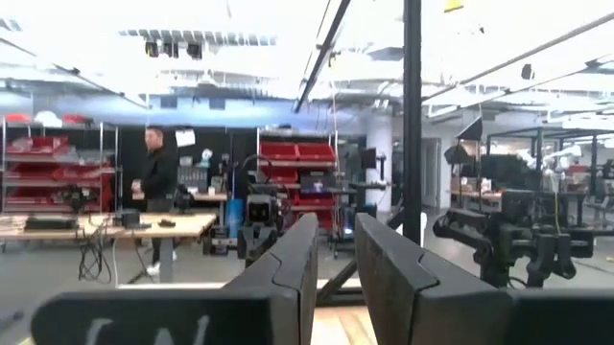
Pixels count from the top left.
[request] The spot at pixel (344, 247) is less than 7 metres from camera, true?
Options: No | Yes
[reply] Yes
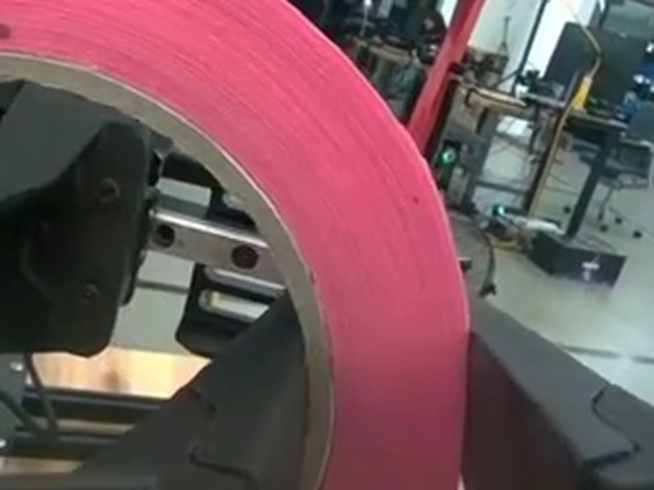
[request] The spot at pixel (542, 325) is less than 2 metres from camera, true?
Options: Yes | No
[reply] No
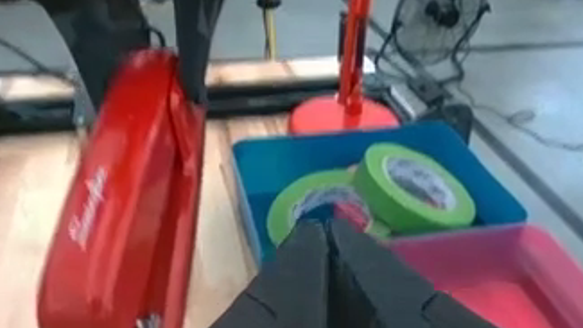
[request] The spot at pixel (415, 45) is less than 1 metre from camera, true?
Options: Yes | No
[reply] No
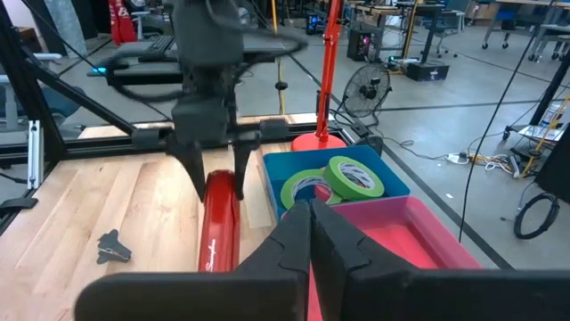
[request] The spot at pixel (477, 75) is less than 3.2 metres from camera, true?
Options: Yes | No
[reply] No
